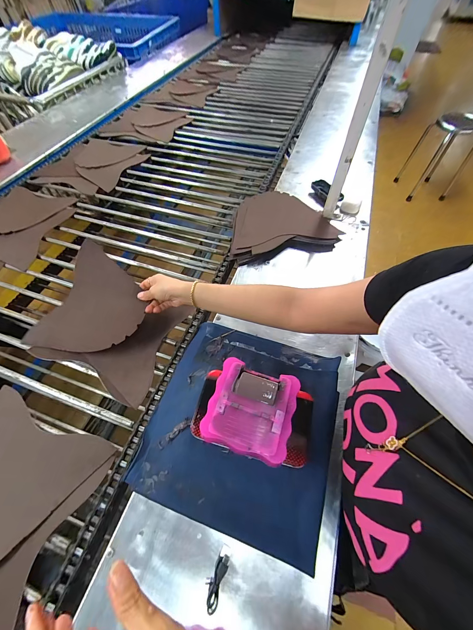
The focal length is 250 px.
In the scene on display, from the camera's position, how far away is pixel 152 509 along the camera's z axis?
36.9 cm

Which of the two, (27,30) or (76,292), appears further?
(27,30)

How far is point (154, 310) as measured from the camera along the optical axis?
519 millimetres

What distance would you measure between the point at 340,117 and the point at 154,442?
1.41m

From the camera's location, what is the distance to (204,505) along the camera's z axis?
361 millimetres

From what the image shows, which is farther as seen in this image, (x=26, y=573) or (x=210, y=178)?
(x=210, y=178)

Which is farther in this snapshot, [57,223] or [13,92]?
[13,92]

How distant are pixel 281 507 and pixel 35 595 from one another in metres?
0.35

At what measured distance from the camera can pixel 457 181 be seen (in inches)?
75.02

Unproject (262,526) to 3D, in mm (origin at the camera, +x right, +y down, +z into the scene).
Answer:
(37, 294, 348)

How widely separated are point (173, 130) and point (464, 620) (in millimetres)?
1407

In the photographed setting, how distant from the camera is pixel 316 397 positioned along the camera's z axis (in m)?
0.44

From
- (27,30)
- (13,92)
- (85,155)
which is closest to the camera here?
(85,155)

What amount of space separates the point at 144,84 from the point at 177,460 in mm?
2086

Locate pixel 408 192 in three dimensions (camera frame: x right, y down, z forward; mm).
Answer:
(1524, -1090, 2212)

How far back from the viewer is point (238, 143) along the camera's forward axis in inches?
39.87

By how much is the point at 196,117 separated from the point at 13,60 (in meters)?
0.93

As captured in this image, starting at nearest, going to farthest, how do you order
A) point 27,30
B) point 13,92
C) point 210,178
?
point 210,178
point 13,92
point 27,30

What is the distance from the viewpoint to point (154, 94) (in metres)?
1.28

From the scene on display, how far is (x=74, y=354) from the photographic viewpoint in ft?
1.67

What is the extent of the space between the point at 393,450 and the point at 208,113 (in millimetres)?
1445

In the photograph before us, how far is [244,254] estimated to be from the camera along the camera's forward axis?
24.49 inches

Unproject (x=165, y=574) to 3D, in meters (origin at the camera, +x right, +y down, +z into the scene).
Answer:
(-0.093, 0.342, 0.329)
